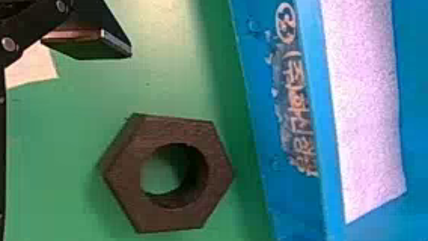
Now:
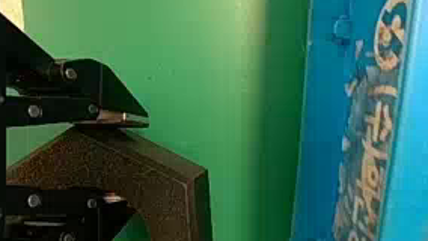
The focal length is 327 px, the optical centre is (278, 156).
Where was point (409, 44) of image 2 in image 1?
[298, 25]
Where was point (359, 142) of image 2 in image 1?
[283, 87]
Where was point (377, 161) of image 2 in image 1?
[297, 92]
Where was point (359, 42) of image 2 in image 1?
[267, 32]
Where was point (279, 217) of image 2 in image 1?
[247, 152]
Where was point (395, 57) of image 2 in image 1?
[291, 36]
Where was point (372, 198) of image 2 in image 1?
[301, 112]
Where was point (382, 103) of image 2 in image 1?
[291, 60]
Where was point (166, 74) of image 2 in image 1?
[155, 77]
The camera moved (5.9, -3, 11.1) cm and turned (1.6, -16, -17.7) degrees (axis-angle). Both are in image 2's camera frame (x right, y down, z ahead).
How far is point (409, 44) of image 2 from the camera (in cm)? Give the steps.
In image 1: (298, 25)
Lens distortion: small
Corrected for the turn = (298, 25) rotated by (-1.6, 16, 17.7) degrees = (433, 54)
Parallax in x = 433 − 409 = 24 px
Pixels from centre = 433 − 278 = 155 px
Depth = (focal length × move right − pixels from centre × move ahead) / parallax = (327 × 5.9 − 155 × 11.1) / 24 = (1929.3 − 1720.5) / 24 = 208.8 / 24 = 8.7 cm
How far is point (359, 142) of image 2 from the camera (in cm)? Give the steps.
In image 1: (283, 87)
Lens distortion: small
Corrected for the turn = (283, 87) rotated by (-1.6, 16, 17.7) degrees = (396, 113)
Parallax in x = 396 − 359 = 37 px
Pixels from centre = 396 − 278 = 118 px
Depth = (focal length × move right − pixels from centre × move ahead) / parallax = (327 × 5.9 − 118 × 11.1) / 37 = (1929.3 − 1309.8) / 37 = 619.5 / 37 = 16.7 cm
